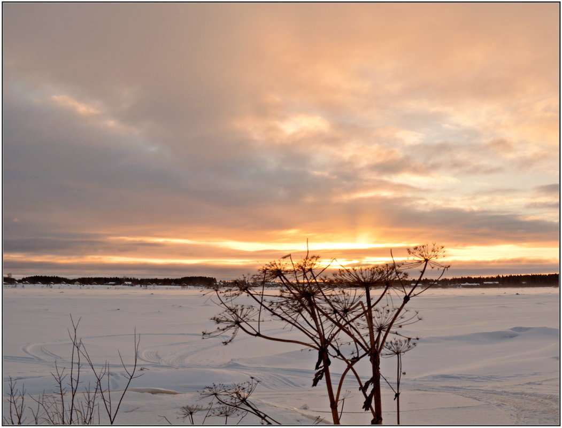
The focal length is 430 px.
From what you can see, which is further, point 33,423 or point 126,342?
point 126,342

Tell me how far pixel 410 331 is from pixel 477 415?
14982mm

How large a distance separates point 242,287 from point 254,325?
77.2 feet

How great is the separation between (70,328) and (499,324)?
79.6 feet

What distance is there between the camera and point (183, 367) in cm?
1456

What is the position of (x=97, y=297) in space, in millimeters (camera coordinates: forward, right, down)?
(52562, -22542, 10222)

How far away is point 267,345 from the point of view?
19.1 metres

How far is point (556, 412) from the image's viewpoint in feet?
29.3

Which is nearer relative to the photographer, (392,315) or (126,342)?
(392,315)

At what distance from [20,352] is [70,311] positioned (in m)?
17.2

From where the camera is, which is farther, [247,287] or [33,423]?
[33,423]

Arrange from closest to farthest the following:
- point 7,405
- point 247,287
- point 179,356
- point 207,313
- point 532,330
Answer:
point 247,287 < point 7,405 < point 179,356 < point 532,330 < point 207,313

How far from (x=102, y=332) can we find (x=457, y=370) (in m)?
17.3

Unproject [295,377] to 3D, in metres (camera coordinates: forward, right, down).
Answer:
(13.37, 0.47, 5.10)

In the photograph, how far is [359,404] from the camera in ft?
33.4

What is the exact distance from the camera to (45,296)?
4909 centimetres

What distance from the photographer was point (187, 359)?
52.3ft

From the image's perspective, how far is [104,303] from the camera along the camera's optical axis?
42.3 metres

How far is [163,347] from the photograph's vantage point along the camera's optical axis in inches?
722

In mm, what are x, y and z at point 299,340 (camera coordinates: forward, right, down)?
(19891, 868, 5852)

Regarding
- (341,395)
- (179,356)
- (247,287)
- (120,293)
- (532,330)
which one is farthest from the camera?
(120,293)

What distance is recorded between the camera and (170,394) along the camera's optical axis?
9164 millimetres

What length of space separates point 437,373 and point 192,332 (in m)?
13.4
